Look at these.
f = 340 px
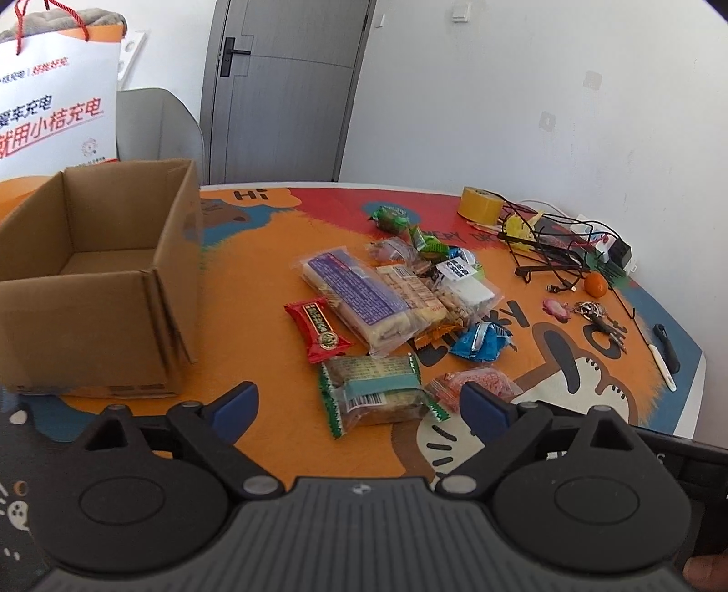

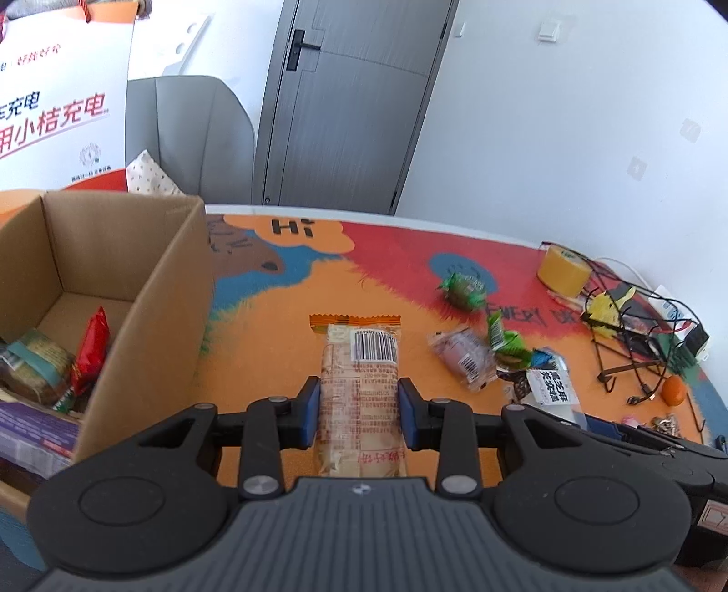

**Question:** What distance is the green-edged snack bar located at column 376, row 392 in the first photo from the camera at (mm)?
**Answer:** Roughly 206 mm.

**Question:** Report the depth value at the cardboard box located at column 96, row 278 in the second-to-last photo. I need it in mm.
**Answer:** 120 mm, roughly.

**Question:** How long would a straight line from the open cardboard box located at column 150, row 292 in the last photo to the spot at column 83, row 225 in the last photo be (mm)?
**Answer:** I get 142 mm.

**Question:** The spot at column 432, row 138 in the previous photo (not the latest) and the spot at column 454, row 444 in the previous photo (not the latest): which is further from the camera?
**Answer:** The more distant is the spot at column 432, row 138 in the previous photo (not the latest).

